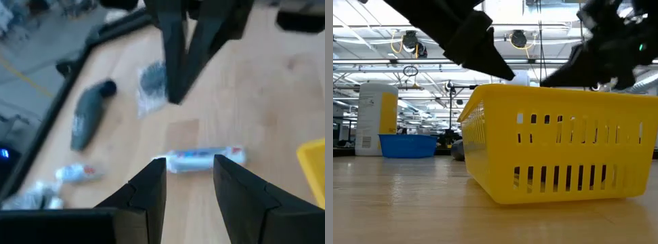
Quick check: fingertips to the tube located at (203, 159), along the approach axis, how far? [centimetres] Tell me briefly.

Something like 11.2 cm.

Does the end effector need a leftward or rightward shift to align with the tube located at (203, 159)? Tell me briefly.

Right, no doubt.

